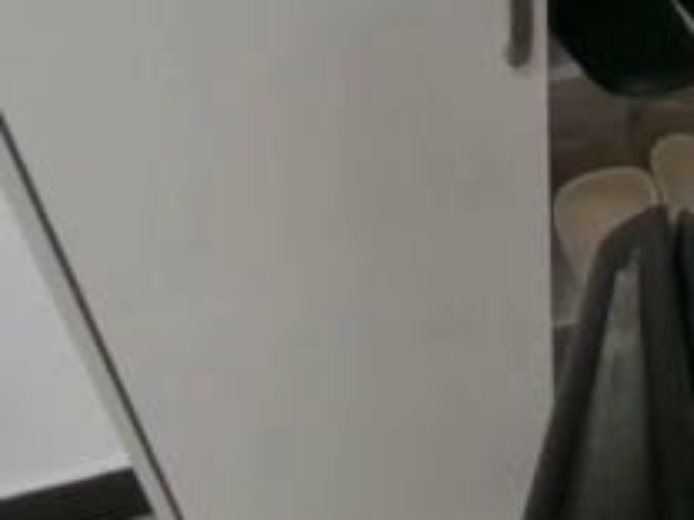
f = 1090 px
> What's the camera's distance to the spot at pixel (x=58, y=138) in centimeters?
47 cm.
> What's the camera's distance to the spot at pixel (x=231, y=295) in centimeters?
55 cm.
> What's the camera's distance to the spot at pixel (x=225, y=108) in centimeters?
48 cm.
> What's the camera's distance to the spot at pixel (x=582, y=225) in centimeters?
75 cm.
